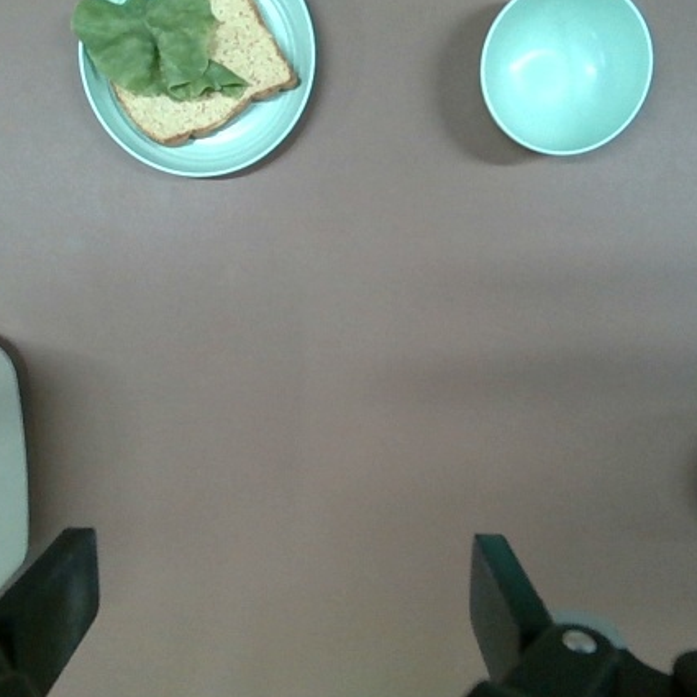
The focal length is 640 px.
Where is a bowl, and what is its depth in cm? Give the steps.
Pixel: (566, 58)
Endpoints: (481, 65), (651, 65)
Size in pixels = 651 - 481 = 170 px
True size: about 13.3 cm
Distance from the camera = focal length * true size / size in pixels = 640 * 13.3 / 170 = 50.1 cm
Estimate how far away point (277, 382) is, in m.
0.602
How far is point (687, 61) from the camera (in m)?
0.545
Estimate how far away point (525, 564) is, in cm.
62.9
